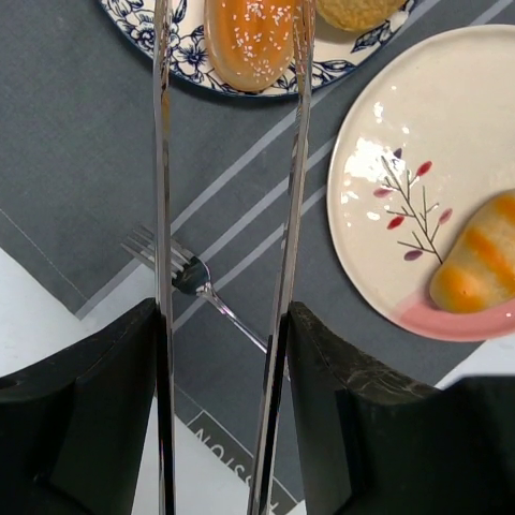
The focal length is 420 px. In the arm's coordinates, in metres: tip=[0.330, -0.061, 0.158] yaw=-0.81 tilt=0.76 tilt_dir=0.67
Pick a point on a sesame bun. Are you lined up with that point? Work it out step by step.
Sesame bun: at (247, 38)
Spot straight below the gripper: (214, 260)
Offset right in the picture ≈ 0.017 m
Offset up in the picture ≈ 0.125 m
Picture right, in the arm's axes = (cos(yaw), sin(yaw)) = (cos(-0.81), sin(-0.81)) = (0.689, -0.724)
Picture up, in the arm's axes = (-sin(yaw), cos(yaw)) = (0.724, 0.689)
Move = offset right × picture right + offset up × picture up = 0.017 × (0.689, -0.724) + 0.125 × (0.724, 0.689) = (0.102, 0.074) m
New position = tip + move = (0.330, -0.061) + (0.102, 0.074) = (0.432, 0.013) m
Length of the move = √(0.102² + 0.074²) = 0.126 m
Lined up (within 0.02 m)? 0.126 ≥ 0.02, so no
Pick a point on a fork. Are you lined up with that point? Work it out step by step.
Fork: at (193, 280)
Spot straight below the gripper: (214, 260)
Offset right in the picture ≈ -0.014 m
Offset up in the picture ≈ -0.014 m
Picture right, in the arm's axes = (cos(yaw), sin(yaw)) = (cos(-0.81), sin(-0.81)) = (0.689, -0.724)
Picture up, in the arm's axes = (-sin(yaw), cos(yaw)) = (0.724, 0.689)
Move = offset right × picture right + offset up × picture up = -0.014 × (0.689, -0.724) + (-0.014) × (0.724, 0.689) = (-0.020, 0.000) m
New position = tip + move = (0.330, -0.061) + (-0.020, 0.000) = (0.310, -0.061) m
Length of the move = √((-0.020)² + 0.000²) = 0.02000 m
Lined up (within 0.02 m)? 0.02000 ≥ 0.02, so no
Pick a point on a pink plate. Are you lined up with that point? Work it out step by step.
Pink plate: at (461, 107)
Spot straight below the gripper: (214, 260)
Offset right in the picture ≈ 0.164 m
Offset up in the picture ≈ 0.102 m
Picture right, in the arm's axes = (cos(yaw), sin(yaw)) = (cos(-0.81), sin(-0.81)) = (0.689, -0.724)
Picture up, in the arm's axes = (-sin(yaw), cos(yaw)) = (0.724, 0.689)
Move = offset right × picture right + offset up × picture up = 0.164 × (0.689, -0.724) + 0.102 × (0.724, 0.689) = (0.187, -0.048) m
New position = tip + move = (0.330, -0.061) + (0.187, -0.048) = (0.517, -0.109) m
Length of the move = √(0.187² + (-0.048)²) = 0.193 m
Lined up (within 0.02 m)? 0.193 ≥ 0.02, so no
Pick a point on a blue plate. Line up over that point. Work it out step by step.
Blue plate: at (181, 54)
Spot straight below the gripper: (214, 260)
Offset right in the picture ≈ -0.019 m
Offset up in the picture ≈ 0.129 m
Picture right, in the arm's axes = (cos(yaw), sin(yaw)) = (cos(-0.81), sin(-0.81)) = (0.689, -0.724)
Picture up, in the arm's axes = (-sin(yaw), cos(yaw)) = (0.724, 0.689)
Move = offset right × picture right + offset up × picture up = -0.019 × (0.689, -0.724) + 0.129 × (0.724, 0.689) = (0.080, 0.103) m
New position = tip + move = (0.330, -0.061) + (0.080, 0.103) = (0.410, 0.042) m
Length of the move = √(0.080² + 0.103²) = 0.130 m
Already lined up (within 0.02 m)? 0.130 ≥ 0.02, so no
